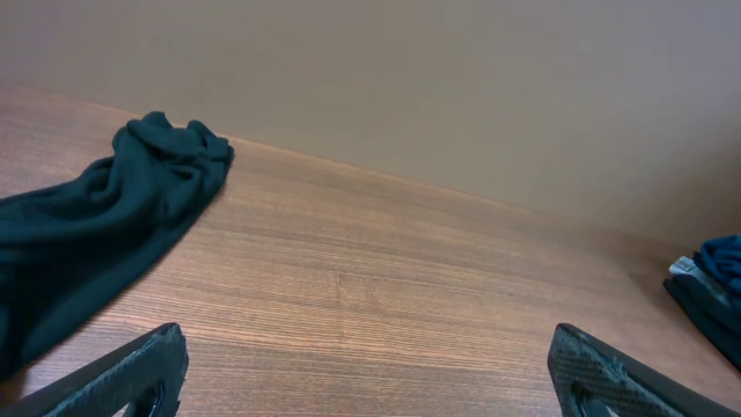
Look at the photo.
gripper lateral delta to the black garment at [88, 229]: 20.9 cm to the left
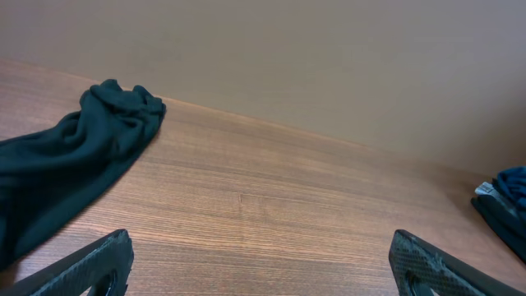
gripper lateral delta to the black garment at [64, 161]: 20.8 cm to the left
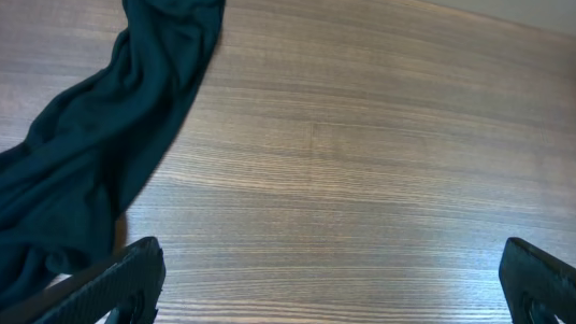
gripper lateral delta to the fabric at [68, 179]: 25.6 cm to the left
